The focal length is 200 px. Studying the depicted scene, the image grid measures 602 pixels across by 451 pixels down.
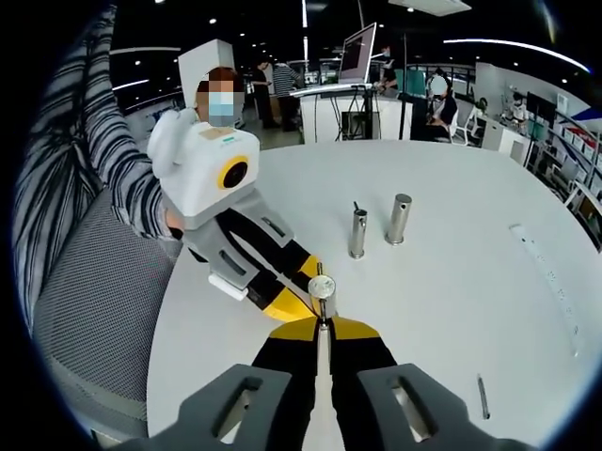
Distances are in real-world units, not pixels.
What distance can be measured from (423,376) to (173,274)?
0.303 m

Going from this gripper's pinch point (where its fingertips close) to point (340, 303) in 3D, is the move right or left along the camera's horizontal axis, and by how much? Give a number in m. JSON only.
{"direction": "right", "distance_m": 0.024}

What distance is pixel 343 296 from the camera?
0.198m

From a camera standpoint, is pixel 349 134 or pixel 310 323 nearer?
pixel 310 323

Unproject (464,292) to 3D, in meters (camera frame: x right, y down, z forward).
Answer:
(0.177, 0.074, 0.176)

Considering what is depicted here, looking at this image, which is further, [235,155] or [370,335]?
[235,155]

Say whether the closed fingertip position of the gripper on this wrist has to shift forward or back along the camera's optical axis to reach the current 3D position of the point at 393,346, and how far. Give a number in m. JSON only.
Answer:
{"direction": "forward", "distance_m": 0.025}

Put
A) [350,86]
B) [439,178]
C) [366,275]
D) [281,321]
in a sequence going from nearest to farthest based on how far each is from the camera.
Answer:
[281,321], [366,275], [439,178], [350,86]

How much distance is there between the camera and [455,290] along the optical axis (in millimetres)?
180

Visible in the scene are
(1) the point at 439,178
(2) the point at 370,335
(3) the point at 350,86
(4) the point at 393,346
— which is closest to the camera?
(2) the point at 370,335

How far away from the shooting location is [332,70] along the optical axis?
3368mm

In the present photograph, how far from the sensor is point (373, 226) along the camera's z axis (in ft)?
0.891

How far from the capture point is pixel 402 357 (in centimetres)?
14.1

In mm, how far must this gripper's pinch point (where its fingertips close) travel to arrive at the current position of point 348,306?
72

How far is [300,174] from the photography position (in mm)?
409

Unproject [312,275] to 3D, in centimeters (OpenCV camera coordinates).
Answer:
(0.0, 3.9, 16.5)

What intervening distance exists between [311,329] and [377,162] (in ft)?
1.405

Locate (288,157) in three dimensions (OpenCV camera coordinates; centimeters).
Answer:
(-6.5, -18.9, 49.2)

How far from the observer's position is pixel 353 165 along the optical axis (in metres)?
0.423

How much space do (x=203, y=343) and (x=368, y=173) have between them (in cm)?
40.3

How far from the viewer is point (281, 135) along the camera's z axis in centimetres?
324.2

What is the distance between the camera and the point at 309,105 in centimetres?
175.4

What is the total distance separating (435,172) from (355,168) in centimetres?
19.6

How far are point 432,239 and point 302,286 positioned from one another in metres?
0.197

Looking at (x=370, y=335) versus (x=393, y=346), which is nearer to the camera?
(x=370, y=335)

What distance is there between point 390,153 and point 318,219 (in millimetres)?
326

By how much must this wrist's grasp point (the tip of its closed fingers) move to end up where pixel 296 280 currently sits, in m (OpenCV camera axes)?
(-0.018, -0.020, 0.036)
